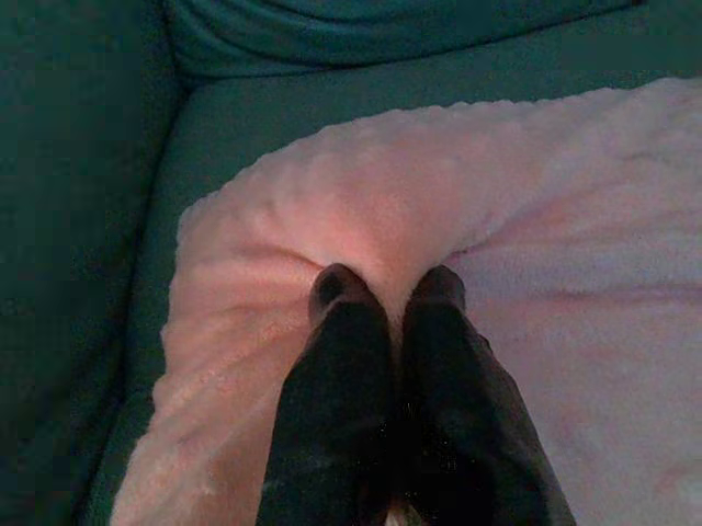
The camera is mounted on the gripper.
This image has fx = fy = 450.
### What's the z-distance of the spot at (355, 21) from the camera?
The camera is 32.5cm from the spot at (355, 21).

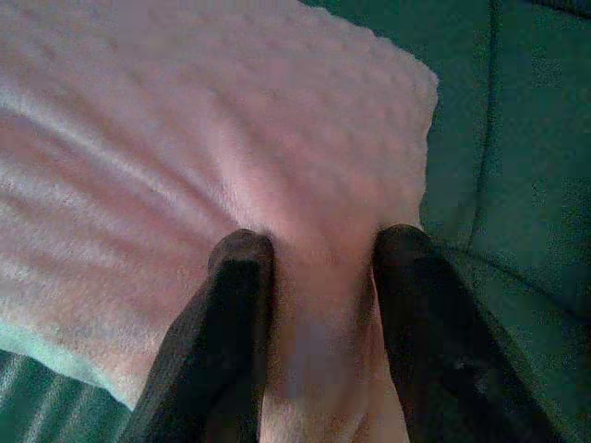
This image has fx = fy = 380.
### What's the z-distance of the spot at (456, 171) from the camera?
The camera is 23.2cm from the spot at (456, 171).

